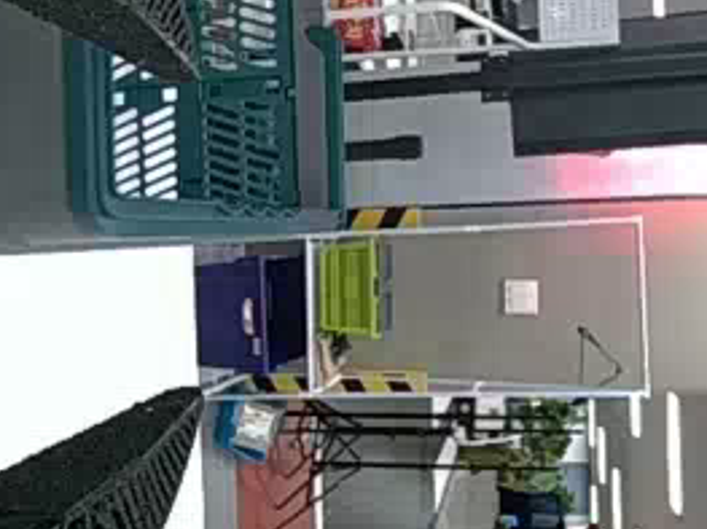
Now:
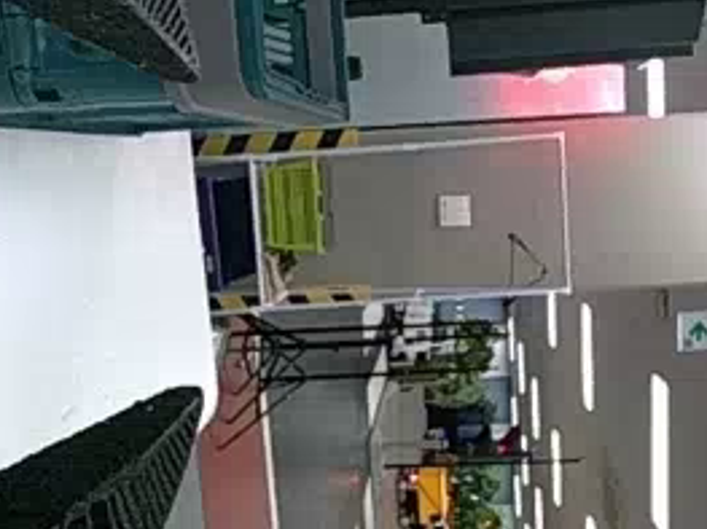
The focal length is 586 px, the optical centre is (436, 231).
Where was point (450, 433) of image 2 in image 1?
[522, 521]
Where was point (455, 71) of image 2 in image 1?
[520, 150]
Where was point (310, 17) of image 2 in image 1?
[300, 100]
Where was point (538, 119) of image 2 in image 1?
[610, 201]
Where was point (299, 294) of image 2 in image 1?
[353, 378]
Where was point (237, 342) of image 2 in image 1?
[292, 422]
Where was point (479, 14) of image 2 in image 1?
[546, 92]
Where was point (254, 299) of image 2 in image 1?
[303, 380]
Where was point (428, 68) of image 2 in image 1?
[491, 147]
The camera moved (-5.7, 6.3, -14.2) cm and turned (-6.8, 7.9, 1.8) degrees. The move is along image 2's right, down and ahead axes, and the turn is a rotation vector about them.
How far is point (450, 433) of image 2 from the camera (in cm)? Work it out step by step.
Same point in image 1: (522, 521)
Lens distortion: small
Without the rotation = (522, 521) rotated by (6.8, -7.9, -1.8) degrees = (446, 435)
Parallax in x = 446 - 450 = -4 px, too small to triangulate
Depth by eye ~ 684.9 cm
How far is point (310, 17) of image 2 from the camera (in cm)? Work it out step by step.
Same point in image 1: (300, 100)
Lens distortion: small
Without the rotation = (300, 100) rotated by (6.8, -7.9, -1.8) degrees = (199, 23)
Parallax in x = 199 - 310 = -111 px
Pixels from centre = 199 - 436 = -237 px
Depth = (focal length * move right - pixels from centre * move ahead) / parallax = (586 * (-5.7) - (-237) * (-14.2)) / (-111) = (-3340.2 - 3365.4) / (-111) = -6705.6 / (-111) = 60.4 cm
